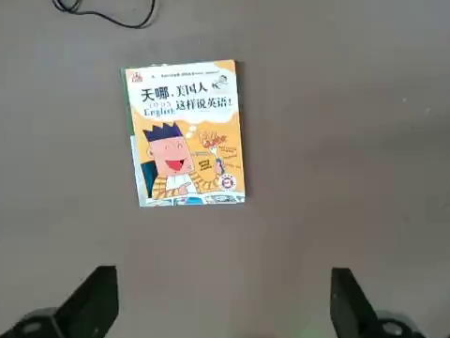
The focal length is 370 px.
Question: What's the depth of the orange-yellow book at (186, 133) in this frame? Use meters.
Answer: 0.59m

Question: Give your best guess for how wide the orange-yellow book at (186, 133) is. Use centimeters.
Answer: 18cm

